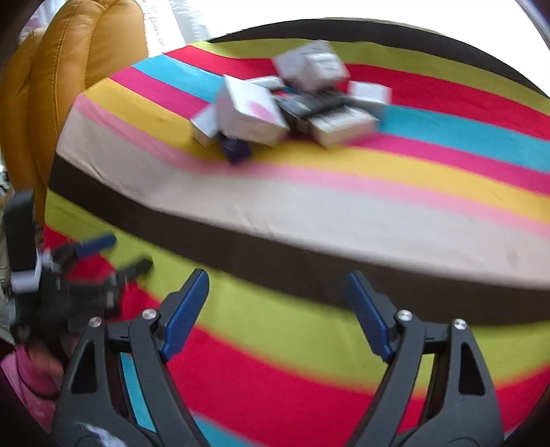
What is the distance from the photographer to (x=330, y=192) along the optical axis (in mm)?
195

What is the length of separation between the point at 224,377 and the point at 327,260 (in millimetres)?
118

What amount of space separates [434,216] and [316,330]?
14.4 cm

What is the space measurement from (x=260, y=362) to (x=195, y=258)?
11.0 centimetres

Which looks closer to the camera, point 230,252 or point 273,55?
point 230,252

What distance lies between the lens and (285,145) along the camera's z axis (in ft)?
0.817

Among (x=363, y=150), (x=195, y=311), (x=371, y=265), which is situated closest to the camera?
(x=195, y=311)

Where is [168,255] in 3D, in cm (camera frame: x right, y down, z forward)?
(-10.8, 3.0, 19.4)

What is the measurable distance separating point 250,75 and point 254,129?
149mm

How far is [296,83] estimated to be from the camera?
0.236 m

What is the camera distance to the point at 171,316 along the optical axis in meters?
0.074

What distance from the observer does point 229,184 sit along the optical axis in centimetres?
23.0

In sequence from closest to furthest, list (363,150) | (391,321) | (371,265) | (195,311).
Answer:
(391,321)
(195,311)
(371,265)
(363,150)

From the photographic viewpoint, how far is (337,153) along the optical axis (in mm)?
222

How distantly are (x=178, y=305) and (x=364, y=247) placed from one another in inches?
5.44

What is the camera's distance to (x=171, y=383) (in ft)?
0.151

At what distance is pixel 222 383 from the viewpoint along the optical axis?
0.384ft

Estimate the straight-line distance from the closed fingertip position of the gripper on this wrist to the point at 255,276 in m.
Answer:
0.038

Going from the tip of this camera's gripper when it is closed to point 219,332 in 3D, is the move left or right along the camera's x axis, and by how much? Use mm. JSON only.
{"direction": "left", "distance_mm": 43}

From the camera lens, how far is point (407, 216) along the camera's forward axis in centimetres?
16.2

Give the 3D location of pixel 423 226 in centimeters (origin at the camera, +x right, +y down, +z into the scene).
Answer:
(13.0, 0.1, 15.3)

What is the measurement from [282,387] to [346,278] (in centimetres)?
9.0

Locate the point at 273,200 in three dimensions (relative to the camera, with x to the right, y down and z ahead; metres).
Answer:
(-0.002, -0.024, 0.204)

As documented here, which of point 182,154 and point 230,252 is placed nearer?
point 230,252

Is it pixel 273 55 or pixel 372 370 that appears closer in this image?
pixel 372 370

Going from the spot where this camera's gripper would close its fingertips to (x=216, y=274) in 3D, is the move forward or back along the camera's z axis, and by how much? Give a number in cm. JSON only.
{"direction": "forward", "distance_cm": 4.2}

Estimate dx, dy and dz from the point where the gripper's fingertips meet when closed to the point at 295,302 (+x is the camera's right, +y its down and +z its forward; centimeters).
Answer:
(1.3, 1.8, 1.6)
